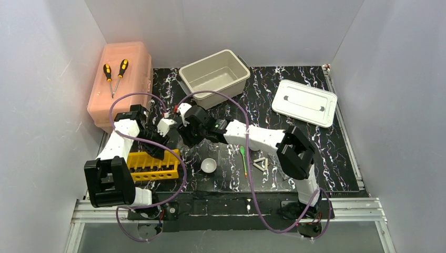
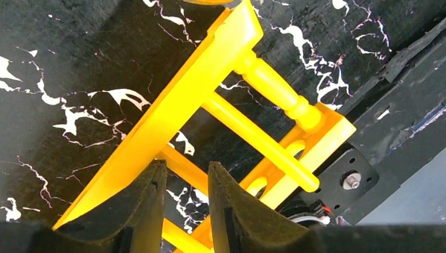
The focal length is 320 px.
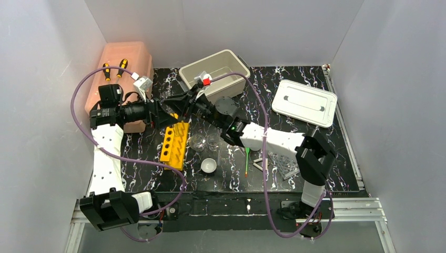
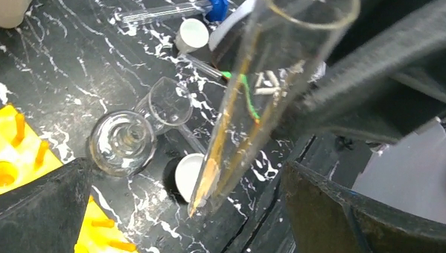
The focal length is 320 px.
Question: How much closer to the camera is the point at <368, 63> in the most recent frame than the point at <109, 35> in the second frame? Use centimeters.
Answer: 9.2

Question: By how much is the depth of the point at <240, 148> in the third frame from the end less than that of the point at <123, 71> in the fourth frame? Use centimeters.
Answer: 18.0

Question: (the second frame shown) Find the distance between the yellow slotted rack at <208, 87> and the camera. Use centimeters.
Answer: 13.3

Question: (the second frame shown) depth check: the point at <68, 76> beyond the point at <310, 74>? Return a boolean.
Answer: false

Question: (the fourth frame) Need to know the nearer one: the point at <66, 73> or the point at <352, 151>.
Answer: point at <66, 73>

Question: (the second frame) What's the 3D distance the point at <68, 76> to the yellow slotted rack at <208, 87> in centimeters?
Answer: 9.3

